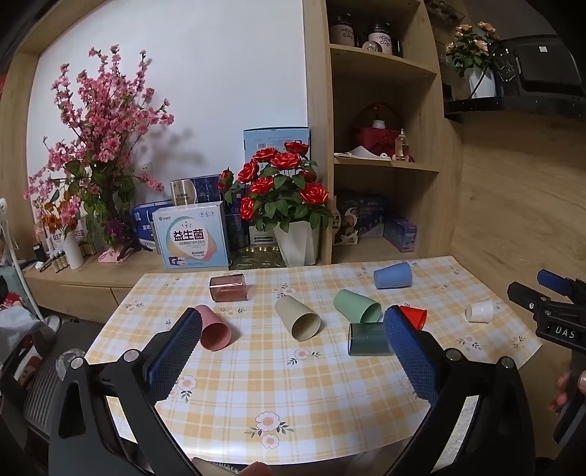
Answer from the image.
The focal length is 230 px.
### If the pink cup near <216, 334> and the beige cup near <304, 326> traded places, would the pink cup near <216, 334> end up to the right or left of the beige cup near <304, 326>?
right

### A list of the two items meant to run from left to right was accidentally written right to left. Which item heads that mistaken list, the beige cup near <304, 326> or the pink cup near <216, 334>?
the beige cup

